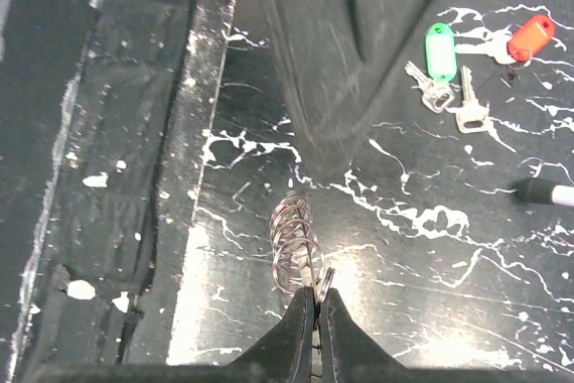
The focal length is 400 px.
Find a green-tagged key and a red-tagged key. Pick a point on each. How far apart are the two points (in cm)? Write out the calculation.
Green-tagged key: pixel (439, 37), depth ≈ 30.8 cm
Red-tagged key: pixel (534, 35), depth ≈ 31.8 cm
Difference across the image ≈ 8.0 cm
Depth difference = 31.8 − 30.8 = 1.0 cm
Total distance = √(difference across the image² + depth difference²) = √(8.0² + 1.0²) = 8.1 cm
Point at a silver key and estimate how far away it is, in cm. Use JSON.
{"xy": [437, 96], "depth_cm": 30.6}
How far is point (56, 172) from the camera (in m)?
0.270
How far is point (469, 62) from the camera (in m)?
0.314
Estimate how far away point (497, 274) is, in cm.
30.3
